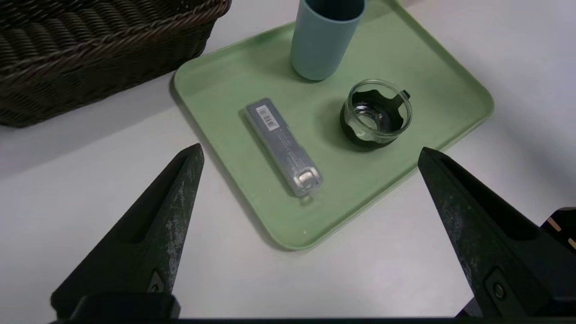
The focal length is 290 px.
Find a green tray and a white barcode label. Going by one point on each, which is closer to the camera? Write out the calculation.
Green tray: pixel (245, 73), depth ≈ 37.8 cm
White barcode label: pixel (268, 119), depth ≈ 33.9 cm
Depths: 33.9 < 37.8
Closer to the camera: white barcode label
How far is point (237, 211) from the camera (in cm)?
30.9
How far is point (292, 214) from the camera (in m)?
0.314
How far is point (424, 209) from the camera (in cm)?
34.1
